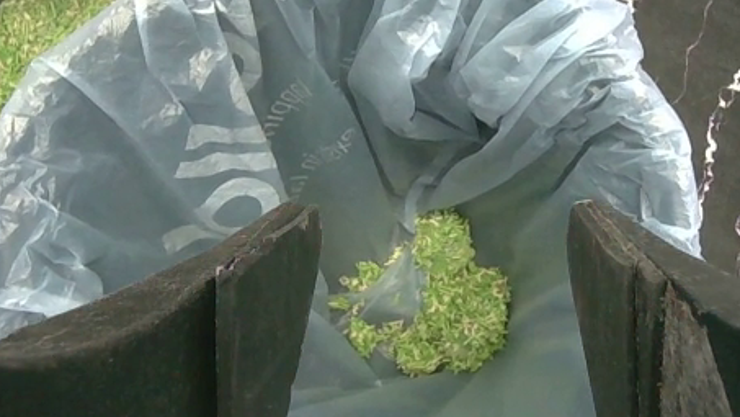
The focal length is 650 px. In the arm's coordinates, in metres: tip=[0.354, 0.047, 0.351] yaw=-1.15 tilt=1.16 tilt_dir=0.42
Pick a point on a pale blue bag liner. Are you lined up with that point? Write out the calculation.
Pale blue bag liner: at (381, 59)
Going straight down, the gripper lands at: (427, 280)
Gap right in the picture: about -0.018 m
Gap up in the picture: about 0.076 m
Picture right, in the arm's axes = (cos(yaw), sin(yaw)) = (cos(-1.15), sin(-1.15)) = (0.408, -0.913)
Picture up, in the arm's axes = (-sin(yaw), cos(yaw)) = (0.913, 0.408)
Move = gap right * picture right + gap up * picture up = -0.018 * (0.408, -0.913) + 0.076 * (0.913, 0.408) = (0.062, 0.047) m
Goal = tip + move = (0.354, 0.047) + (0.062, 0.047) = (0.416, 0.094) m
Distance to move = sqrt(0.062^2 + 0.047^2) = 0.078 m
Lined up (within 0.02 m)? 0.078 >= 0.02, so no
